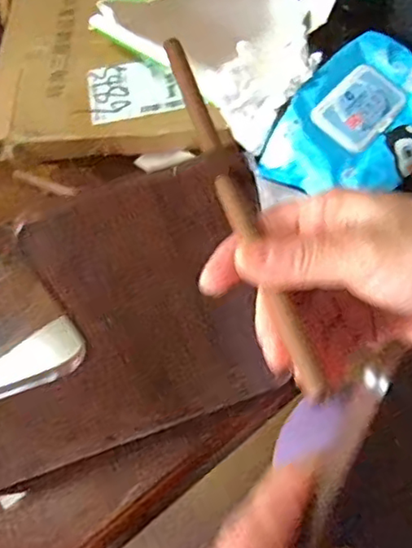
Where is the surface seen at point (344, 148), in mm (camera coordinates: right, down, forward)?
(128, -116, 542)

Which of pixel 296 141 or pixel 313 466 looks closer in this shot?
pixel 313 466

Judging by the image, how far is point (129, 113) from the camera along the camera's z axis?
61.6cm

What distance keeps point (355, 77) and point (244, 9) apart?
0.187 metres

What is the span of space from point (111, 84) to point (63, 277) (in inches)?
13.82

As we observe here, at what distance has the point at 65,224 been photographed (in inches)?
12.51

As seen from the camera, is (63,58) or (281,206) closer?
(281,206)

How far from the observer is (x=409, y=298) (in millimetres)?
245

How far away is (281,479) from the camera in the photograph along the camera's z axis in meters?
0.197

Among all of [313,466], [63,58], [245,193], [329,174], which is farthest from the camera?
[63,58]

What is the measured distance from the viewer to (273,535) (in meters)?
0.187

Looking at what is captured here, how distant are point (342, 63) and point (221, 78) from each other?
12.2cm

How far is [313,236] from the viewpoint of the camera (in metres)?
0.277

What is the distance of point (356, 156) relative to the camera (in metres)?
0.536

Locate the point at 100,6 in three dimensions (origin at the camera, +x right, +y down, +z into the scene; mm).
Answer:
(-113, -288, 637)

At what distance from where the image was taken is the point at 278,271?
25.5 centimetres

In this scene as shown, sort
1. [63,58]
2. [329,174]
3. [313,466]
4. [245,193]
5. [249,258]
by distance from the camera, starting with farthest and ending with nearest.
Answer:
1. [63,58]
2. [329,174]
3. [245,193]
4. [249,258]
5. [313,466]

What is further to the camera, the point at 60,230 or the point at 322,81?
the point at 322,81

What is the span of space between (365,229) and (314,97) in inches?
13.87

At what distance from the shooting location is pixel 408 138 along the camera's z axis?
0.539 meters

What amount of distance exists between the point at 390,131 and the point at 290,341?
0.373 m

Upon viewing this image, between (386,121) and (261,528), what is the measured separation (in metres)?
0.458

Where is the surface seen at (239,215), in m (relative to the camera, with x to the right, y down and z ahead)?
(0.017, -0.029, 0.291)
